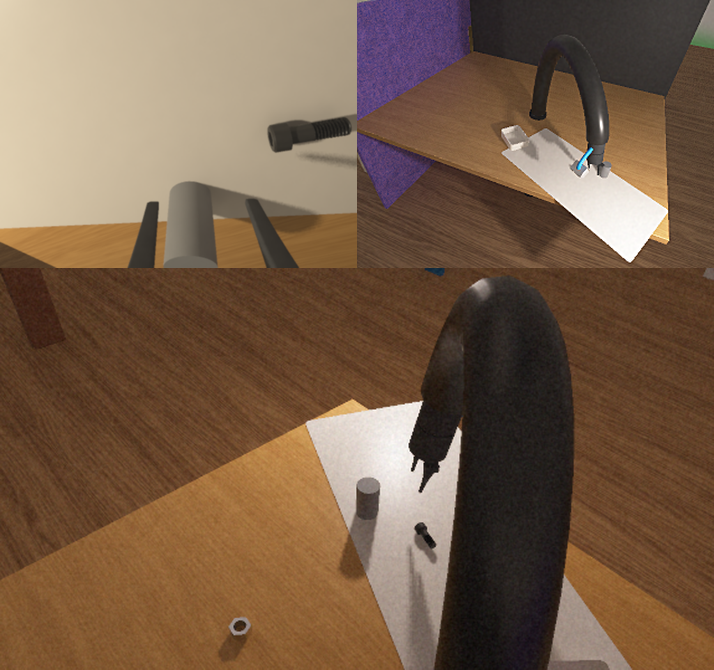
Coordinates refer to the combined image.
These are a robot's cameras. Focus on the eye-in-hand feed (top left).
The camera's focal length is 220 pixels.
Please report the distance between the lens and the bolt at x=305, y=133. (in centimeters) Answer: 13.7
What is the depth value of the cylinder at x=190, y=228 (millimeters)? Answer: 157
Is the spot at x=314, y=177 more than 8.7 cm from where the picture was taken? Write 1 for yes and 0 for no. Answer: 1
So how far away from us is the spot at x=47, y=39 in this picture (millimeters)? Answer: 122
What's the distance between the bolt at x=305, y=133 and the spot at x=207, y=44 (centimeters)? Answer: 8.0
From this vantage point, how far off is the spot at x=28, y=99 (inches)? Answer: 5.7
